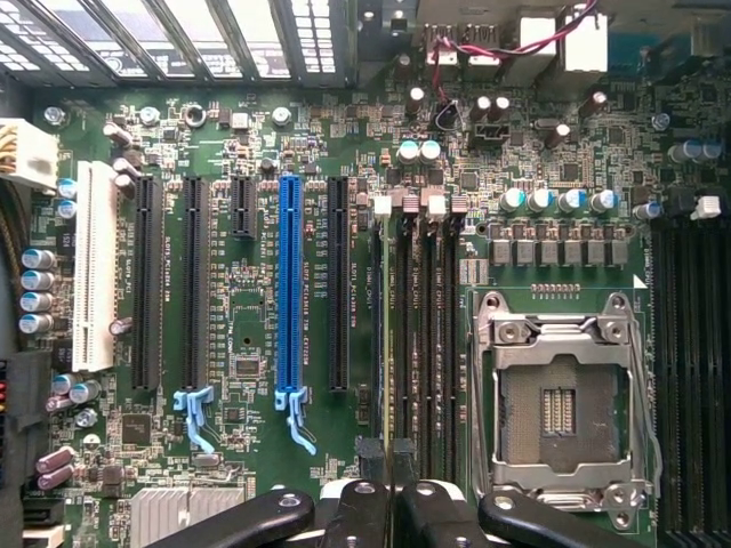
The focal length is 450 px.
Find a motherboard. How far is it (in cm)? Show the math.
Position in the image: (305, 279)
Endpoints: (25, 308), (682, 305)
Apparent size = sqrt((682 - 25)**2 + (308 - 305)**2) = 657 px
Real size ~ 28.5 cm
Depth = focal length * real size / apparent size = 450 * 28.5 / 657 = 19.5 cm
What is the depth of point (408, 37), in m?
0.186
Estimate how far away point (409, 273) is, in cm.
19.7
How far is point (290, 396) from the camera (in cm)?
18.5
